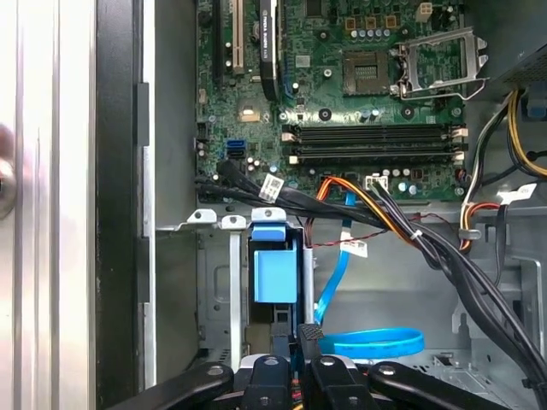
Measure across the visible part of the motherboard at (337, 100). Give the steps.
Physical size ≈ 24.1 cm
Edge pixels: (197, 100), (462, 100)
Size in pixels = 462 − 197 = 265 px
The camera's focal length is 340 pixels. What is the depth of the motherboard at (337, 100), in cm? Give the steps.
Depth = focal length × physical size ÷ size in pixels = 340 × 24.1 ÷ 265 = 30.9 cm
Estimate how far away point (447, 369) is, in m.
0.294
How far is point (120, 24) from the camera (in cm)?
16.3
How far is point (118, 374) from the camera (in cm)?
15.7
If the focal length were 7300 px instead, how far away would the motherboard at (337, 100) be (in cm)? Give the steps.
Depth = focal length × physical size ÷ size in pixels = 7300 × 24.1 ÷ 265 = 663.9 cm
